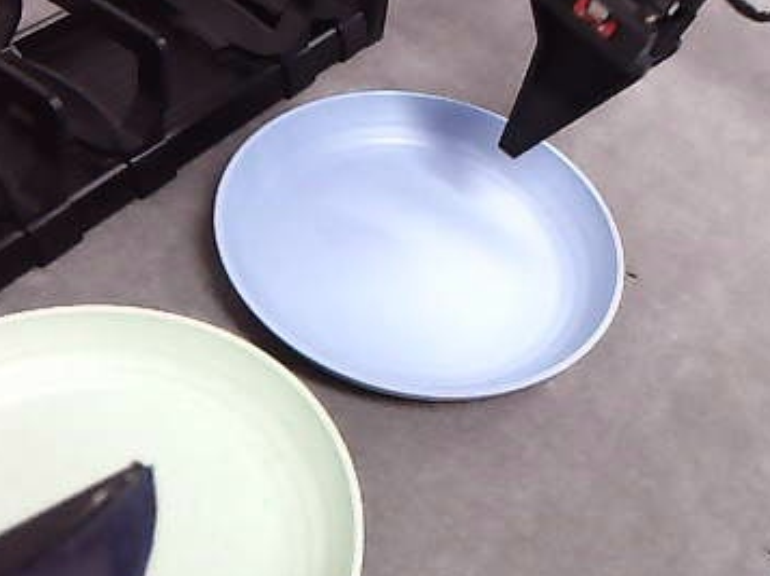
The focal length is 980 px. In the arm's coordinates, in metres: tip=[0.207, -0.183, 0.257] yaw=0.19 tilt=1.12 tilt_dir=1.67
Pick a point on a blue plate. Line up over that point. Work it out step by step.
Blue plate: at (417, 236)
Spot straight below the gripper: below the image
Gap right in the image ≈ 0.006 m
Gap up in the image ≈ 0.291 m
Image right, in the arm's axes = (cos(yaw), sin(yaw)) = (cos(0.19), sin(0.19)) = (0.982, 0.189)
Image up, in the arm's axes = (-sin(yaw), cos(yaw)) = (-0.189, 0.982)
Move = gap right · image right + gap up · image up = 0.006 · (0.982, 0.189) + 0.291 · (-0.189, 0.982) = (-0.049, 0.287) m
Goal = tip + move = (0.207, -0.183) + (-0.049, 0.287) = (0.158, 0.104) m
Length of the move = √((-0.049)² + 0.287²) = 0.291 m
Lined up before the move (within 0.02 m)? 0.291 ≥ 0.02, so no
